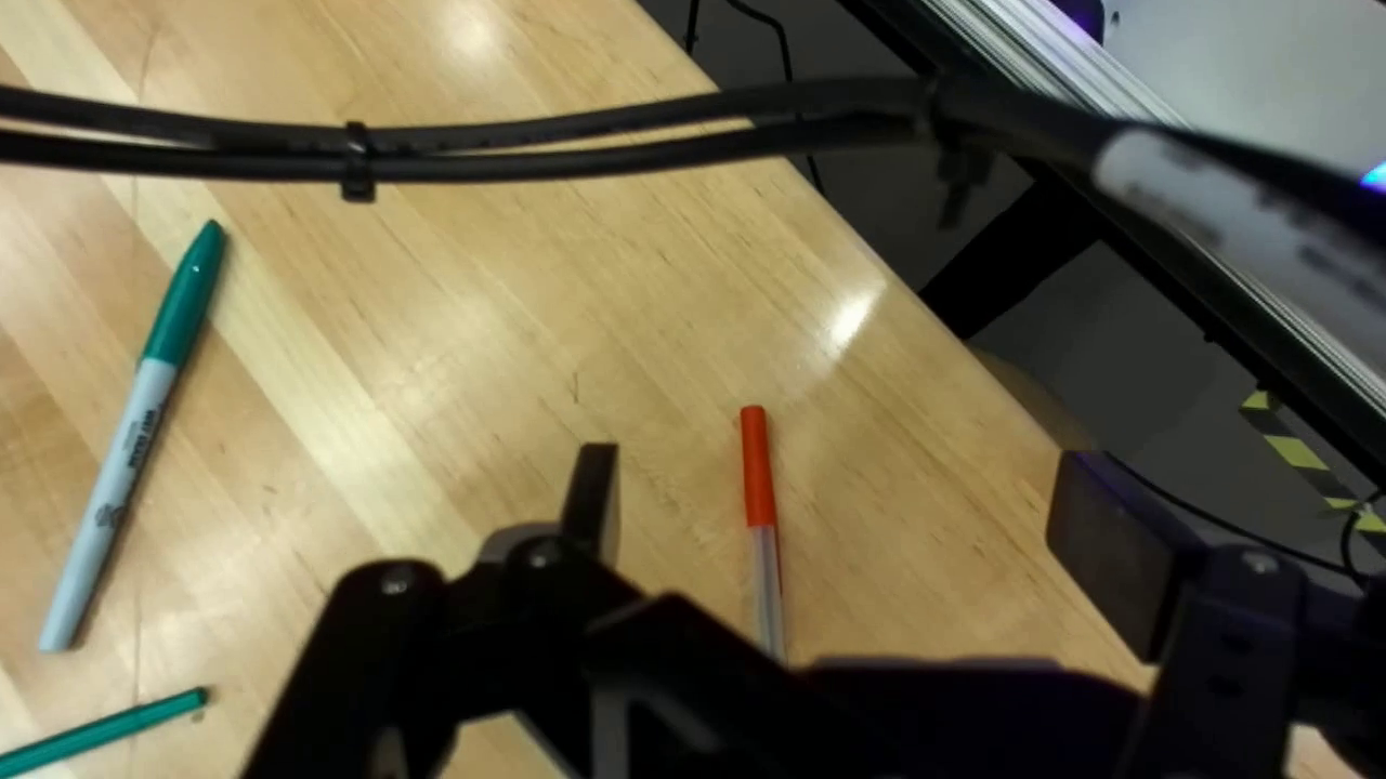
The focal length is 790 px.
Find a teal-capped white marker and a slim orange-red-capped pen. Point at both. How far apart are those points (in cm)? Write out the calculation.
Teal-capped white marker: at (180, 317), depth: about 26.7 cm
Slim orange-red-capped pen: at (762, 517), depth: about 26.8 cm
Difference in the image plane: about 20.7 cm
Depth difference = 26.8 - 26.7 = 0.1 cm
Straight-line distance = sqrt(difference in the image plane^2 + depth difference^2) = sqrt(20.7^2 + 0.1^2) = 20.7 cm
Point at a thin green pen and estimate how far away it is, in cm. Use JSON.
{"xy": [117, 726], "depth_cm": 23.6}
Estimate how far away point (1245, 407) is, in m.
1.496
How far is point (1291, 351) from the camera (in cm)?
36.1
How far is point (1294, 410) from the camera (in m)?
0.397
